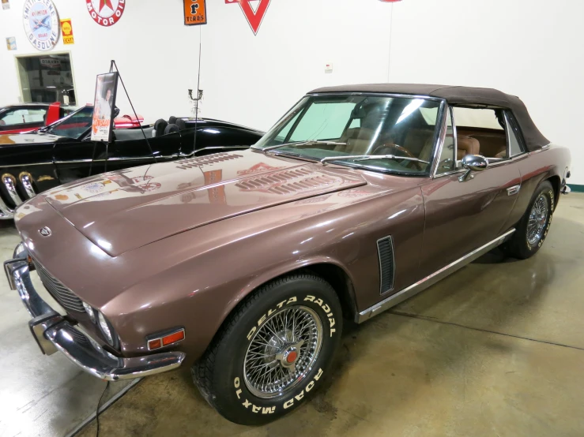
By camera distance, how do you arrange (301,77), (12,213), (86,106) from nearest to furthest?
(12,213), (86,106), (301,77)

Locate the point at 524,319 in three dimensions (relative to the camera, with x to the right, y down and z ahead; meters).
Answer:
(1.52, 0.66, 2.60)

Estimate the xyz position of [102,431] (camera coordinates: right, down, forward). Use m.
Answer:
(-0.83, 0.93, 1.74)

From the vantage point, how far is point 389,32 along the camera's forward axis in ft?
18.7

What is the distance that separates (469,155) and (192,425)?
6.54 feet

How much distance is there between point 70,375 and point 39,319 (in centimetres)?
71

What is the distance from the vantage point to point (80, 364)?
4.54ft

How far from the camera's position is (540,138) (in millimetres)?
3199

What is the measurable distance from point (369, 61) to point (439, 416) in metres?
5.25

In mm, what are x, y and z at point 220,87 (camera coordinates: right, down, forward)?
(-1325, -2425, 7336)

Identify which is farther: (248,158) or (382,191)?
(248,158)

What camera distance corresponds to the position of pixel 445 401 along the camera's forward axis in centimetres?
191

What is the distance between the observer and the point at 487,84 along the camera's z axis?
539 cm

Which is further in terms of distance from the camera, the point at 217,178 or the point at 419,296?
the point at 419,296

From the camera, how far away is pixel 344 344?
7.64ft

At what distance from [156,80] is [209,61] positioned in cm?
139

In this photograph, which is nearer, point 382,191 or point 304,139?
point 382,191

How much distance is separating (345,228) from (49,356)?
185 centimetres

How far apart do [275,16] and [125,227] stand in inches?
232

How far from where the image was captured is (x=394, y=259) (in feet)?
6.43

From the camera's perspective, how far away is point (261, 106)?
703 cm

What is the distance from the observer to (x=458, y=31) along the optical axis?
5.32 m

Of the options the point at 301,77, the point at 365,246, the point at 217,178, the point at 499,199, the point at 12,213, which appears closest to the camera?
the point at 365,246
